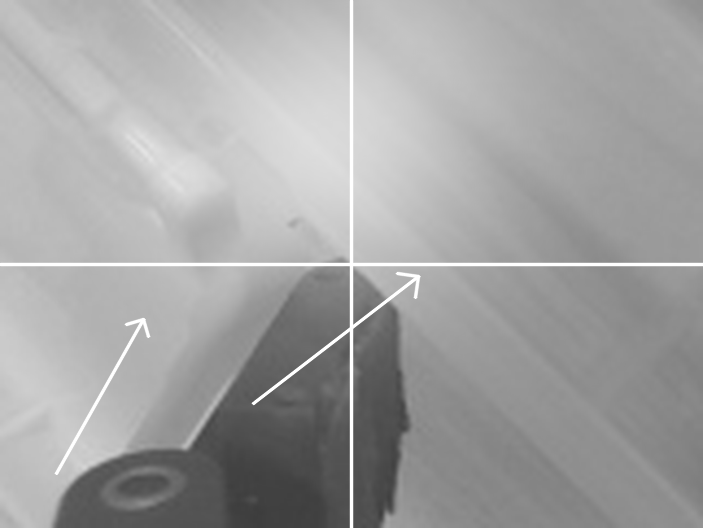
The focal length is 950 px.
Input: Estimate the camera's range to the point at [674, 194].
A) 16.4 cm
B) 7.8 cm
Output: A) 16.4 cm
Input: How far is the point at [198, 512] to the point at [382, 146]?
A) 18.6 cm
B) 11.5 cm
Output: B) 11.5 cm
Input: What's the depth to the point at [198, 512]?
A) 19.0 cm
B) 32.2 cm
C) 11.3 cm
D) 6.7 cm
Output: D) 6.7 cm
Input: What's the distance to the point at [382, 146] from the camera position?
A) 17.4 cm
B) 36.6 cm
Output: A) 17.4 cm
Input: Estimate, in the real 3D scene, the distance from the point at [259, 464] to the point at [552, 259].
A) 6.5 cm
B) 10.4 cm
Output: B) 10.4 cm
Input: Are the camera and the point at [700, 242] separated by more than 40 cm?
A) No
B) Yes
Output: A) No
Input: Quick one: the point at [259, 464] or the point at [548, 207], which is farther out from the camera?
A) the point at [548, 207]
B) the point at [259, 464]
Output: A) the point at [548, 207]
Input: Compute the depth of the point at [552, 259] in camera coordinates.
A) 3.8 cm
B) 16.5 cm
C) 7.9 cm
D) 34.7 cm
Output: B) 16.5 cm
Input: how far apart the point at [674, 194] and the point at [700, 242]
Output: 1.0 cm
